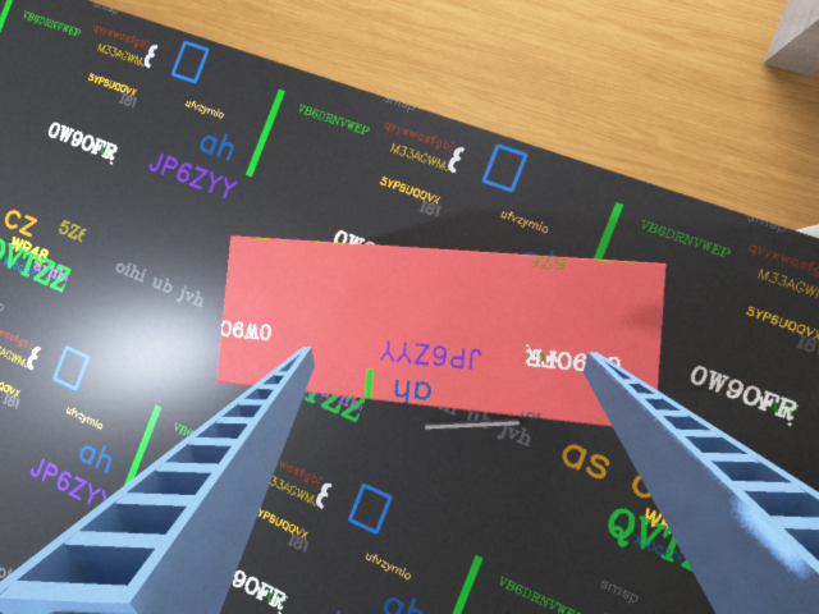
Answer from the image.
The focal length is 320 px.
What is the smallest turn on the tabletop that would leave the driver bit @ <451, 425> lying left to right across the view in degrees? 4°
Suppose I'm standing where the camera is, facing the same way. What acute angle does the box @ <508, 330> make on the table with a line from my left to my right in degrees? 5°
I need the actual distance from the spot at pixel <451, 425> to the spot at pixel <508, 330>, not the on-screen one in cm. 11.0 centimeters
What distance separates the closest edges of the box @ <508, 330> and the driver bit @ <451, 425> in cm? 2.4 centimeters
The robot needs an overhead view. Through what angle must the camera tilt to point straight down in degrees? 6°
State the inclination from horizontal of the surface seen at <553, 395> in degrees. 0°
